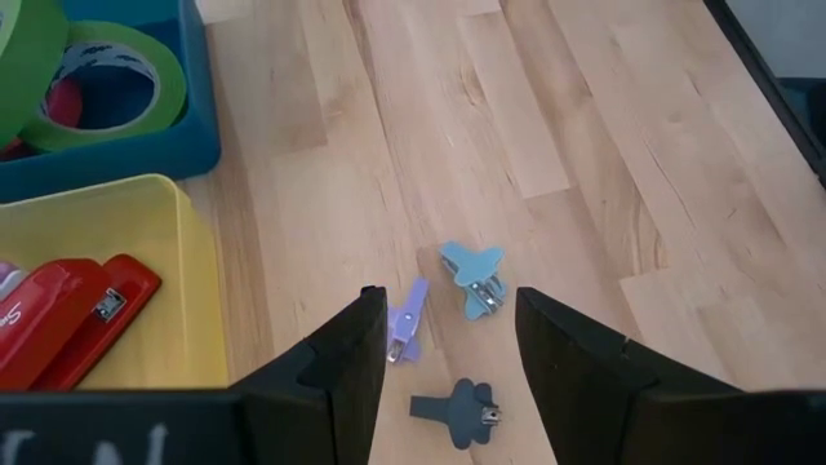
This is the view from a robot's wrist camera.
Q1. To grab the blue bin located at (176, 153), do I steer left or right?
A1. Going by the photo, left.

Q2. Figure out if the end effector must move up or down in its own image frame to point at the blue bin.
A2. I'd say up.

Q3. How far in the gripper's pointing direction does the blue bin lie beyond the fingertips in metres?
A3. Roughly 0.190 metres ahead of the tips.

